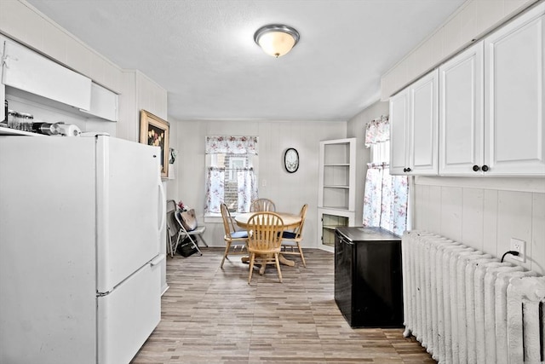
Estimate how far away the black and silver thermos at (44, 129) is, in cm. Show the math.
Edge pixels: (32, 127), (59, 130)
Actual span across the line of sight ≈ 18.9 cm
Span in pixels = √((59 − 32)² + (130 − 127)²) = 27 px
Focal length ≈ 280 px
Depth = focal length × actual span / span in pixels = 280 × 18.9 / 27 = 196.0 cm
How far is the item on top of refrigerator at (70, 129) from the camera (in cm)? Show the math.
Edge pixels: (57, 129), (81, 131)
Actual span across the line of sight ≈ 17.2 cm
Span in pixels = √((81 − 57)² + (131 − 129)²) = 24 px
Depth = focal length × actual span / span in pixels = 280 × 17.2 / 24 = 200.7 cm
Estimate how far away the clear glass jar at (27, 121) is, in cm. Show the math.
Edge pixels: (26, 113), (26, 131)
Actual span across the line of sight ≈ 11.7 cm
Span in pixels = 131 − 113 = 18 px
Depth = focal length × actual span / span in pixels = 280 × 11.7 / 18 = 182.0 cm
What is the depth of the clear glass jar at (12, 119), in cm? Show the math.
Edge pixels: (11, 109), (12, 128)
Actual span across the line of sight ≈ 11.9 cm
Span in pixels = √((12 − 11)² + (128 − 109)²) = 19 px
Depth = focal length × actual span / span in pixels = 280 × 11.9 / 19 = 175.4 cm
